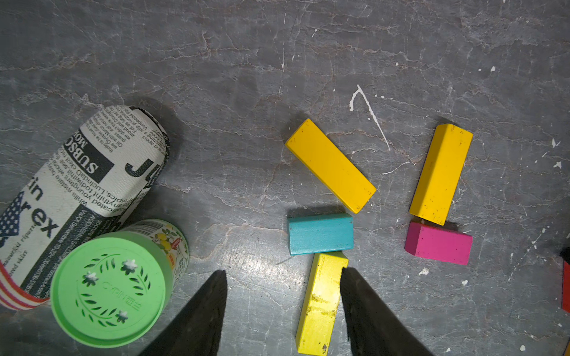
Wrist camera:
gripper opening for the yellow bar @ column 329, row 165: 1.2 inches
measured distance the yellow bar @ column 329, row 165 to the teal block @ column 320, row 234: 2.4 inches
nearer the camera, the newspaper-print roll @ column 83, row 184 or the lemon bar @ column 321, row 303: the newspaper-print roll
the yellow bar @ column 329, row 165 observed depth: 7.2 inches
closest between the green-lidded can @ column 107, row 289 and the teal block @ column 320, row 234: the green-lidded can
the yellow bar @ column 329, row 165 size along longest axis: 3.6 inches
